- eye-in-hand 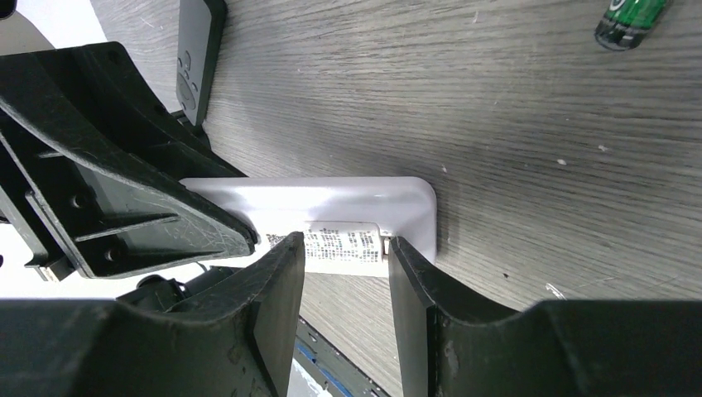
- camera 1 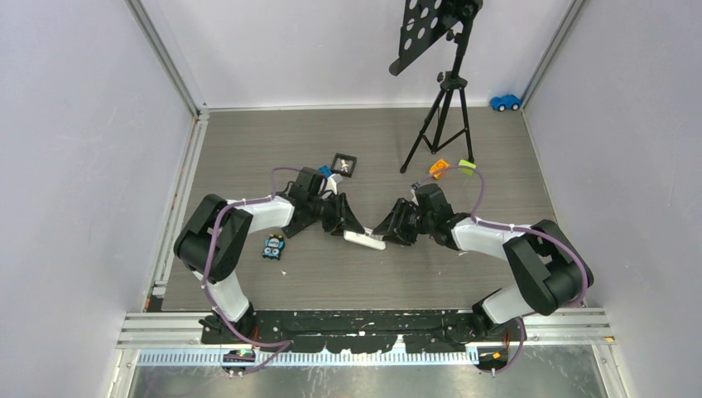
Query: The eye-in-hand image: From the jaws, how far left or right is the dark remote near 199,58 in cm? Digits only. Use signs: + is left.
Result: 10.9
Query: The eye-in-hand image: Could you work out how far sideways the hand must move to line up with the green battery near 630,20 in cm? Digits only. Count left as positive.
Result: -6.3
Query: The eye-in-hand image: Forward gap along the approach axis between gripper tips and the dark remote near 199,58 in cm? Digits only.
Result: 16.0
